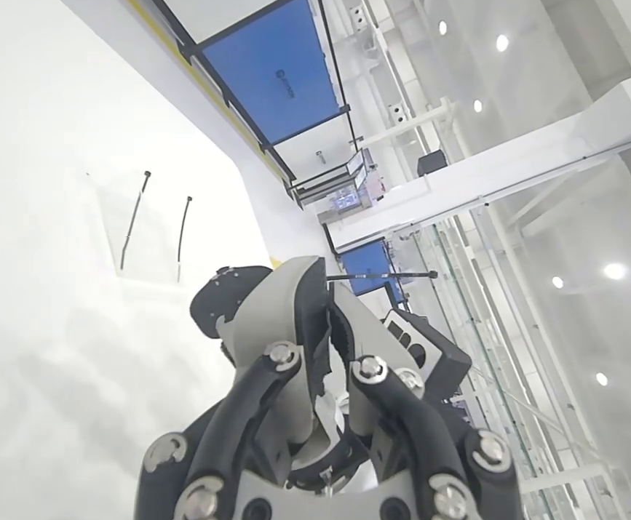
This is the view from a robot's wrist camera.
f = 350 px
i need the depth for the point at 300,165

I'd say 364.6 cm.

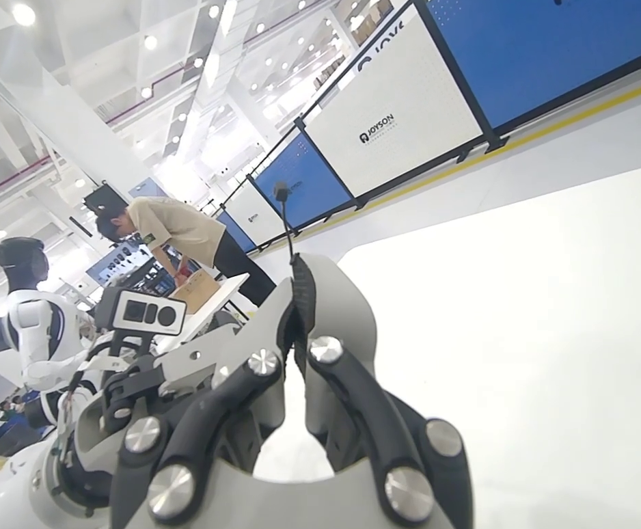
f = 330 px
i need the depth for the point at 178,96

I'd say 567.6 cm.

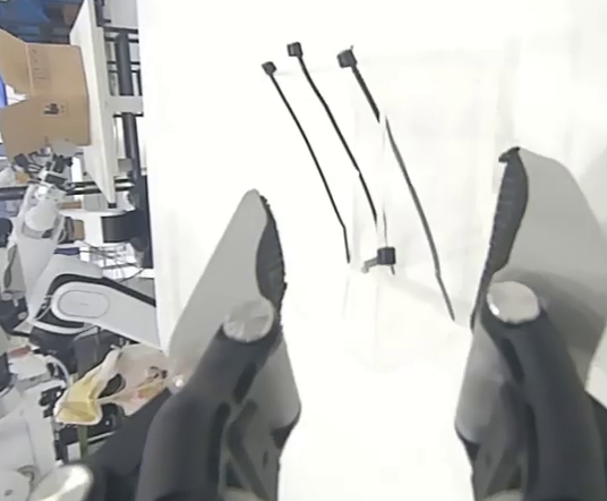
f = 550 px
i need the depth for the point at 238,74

I'd say 35.7 cm.

